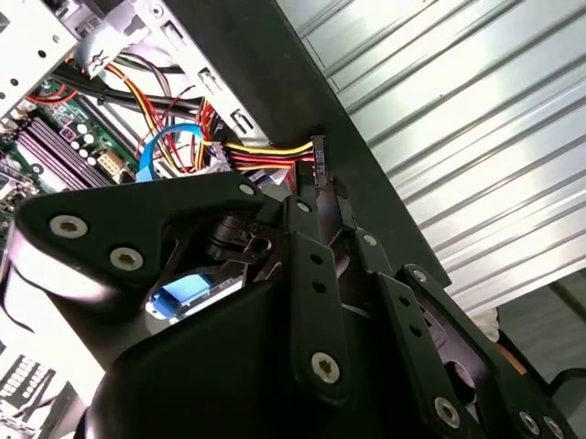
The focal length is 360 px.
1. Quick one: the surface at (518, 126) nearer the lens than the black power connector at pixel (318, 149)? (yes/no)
No.
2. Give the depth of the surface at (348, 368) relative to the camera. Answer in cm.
About 6.7 cm.
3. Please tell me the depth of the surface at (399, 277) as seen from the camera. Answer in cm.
About 12.3 cm.
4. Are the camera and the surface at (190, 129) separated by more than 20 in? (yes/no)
No.
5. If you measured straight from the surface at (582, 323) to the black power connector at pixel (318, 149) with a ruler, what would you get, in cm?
About 155.9 cm.
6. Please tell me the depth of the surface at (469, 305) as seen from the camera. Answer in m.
About 0.468 m.
